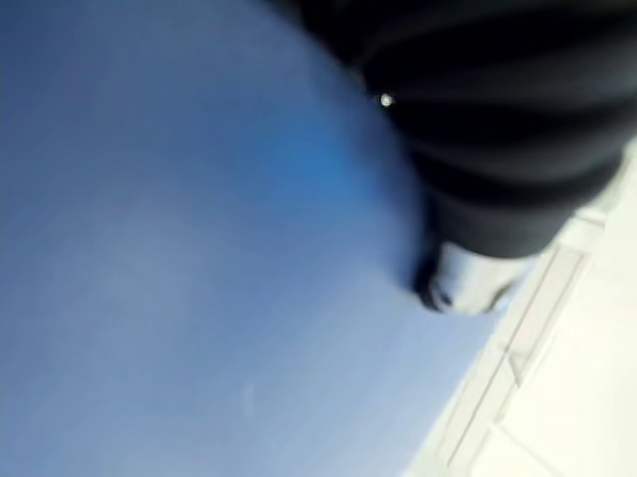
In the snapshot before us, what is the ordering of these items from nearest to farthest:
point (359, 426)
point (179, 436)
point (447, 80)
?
point (447, 80)
point (179, 436)
point (359, 426)

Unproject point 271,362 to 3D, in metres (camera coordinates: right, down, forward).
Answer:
(-0.012, 0.026, 0.068)

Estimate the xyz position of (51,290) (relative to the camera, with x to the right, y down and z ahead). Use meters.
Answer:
(-0.040, 0.007, 0.044)

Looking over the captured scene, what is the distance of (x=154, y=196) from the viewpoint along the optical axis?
4.8cm

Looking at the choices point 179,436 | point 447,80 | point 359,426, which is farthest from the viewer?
point 359,426

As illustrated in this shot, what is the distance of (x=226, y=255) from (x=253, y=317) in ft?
0.05

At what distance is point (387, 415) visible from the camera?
0.423 ft

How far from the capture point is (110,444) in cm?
5.6

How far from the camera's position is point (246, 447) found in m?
0.07

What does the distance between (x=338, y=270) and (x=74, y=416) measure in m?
0.06

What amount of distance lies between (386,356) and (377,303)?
0.02 m

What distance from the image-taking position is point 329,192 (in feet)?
0.20

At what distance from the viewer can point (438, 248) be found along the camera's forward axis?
0.256ft

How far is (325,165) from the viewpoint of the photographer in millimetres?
61

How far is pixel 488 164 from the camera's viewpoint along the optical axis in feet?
0.15

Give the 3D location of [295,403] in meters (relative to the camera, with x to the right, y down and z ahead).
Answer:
(-0.008, 0.040, 0.076)

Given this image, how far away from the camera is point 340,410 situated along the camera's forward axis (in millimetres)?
86

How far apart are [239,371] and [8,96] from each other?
5.7 centimetres

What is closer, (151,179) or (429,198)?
(151,179)

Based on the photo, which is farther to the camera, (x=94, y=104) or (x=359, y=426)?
(x=359, y=426)

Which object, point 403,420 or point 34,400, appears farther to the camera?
point 403,420

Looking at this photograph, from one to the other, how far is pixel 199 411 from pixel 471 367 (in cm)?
9.7

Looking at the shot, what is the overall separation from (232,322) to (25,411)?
3.5 centimetres
